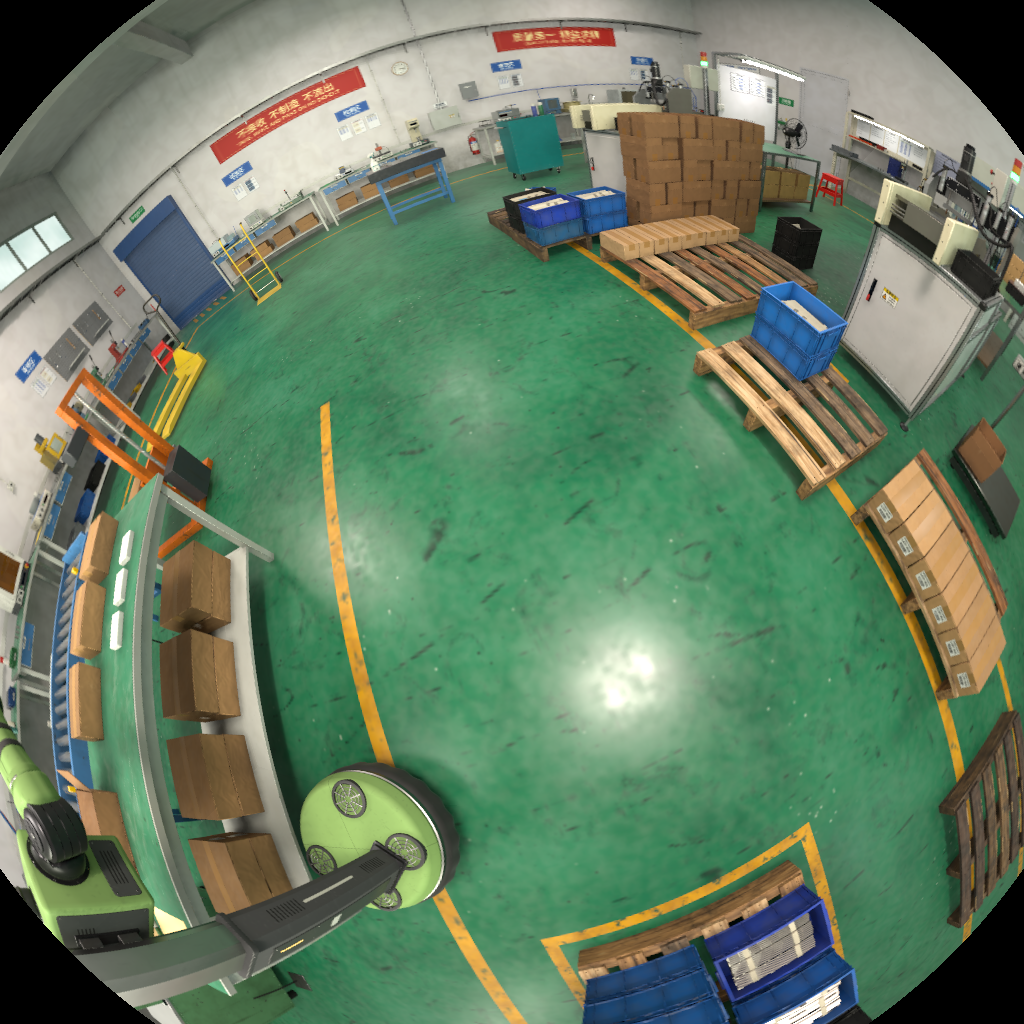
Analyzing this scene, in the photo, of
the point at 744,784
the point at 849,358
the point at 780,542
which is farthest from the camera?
the point at 849,358

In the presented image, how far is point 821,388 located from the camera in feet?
4.245

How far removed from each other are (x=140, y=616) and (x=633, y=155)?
11.903 ft

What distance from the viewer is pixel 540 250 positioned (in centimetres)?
230.9

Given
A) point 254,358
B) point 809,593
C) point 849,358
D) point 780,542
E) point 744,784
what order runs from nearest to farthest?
point 744,784, point 809,593, point 780,542, point 849,358, point 254,358

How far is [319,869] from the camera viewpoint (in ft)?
2.449

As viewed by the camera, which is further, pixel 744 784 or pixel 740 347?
pixel 740 347

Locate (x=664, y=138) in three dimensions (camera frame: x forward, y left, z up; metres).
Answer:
(1.506, -1.047, 2.564)

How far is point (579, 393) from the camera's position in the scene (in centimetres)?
170.1

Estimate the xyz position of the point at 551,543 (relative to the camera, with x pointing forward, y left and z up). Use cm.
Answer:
(139.5, -14.7, -11.8)

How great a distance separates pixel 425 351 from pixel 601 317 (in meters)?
1.073

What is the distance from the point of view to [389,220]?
4.007m

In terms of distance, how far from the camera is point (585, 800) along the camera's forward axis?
0.955 metres

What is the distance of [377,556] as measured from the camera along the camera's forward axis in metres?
1.528

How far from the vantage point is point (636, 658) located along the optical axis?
1.142m

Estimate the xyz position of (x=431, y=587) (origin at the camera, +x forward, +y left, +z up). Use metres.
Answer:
(1.414, 0.312, -0.292)

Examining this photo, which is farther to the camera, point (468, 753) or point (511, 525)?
point (511, 525)

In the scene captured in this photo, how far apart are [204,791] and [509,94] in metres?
9.471

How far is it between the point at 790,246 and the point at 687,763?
3336mm

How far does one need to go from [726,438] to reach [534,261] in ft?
6.629

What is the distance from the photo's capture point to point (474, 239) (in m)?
2.881

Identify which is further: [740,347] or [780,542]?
[740,347]

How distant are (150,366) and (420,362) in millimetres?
6420
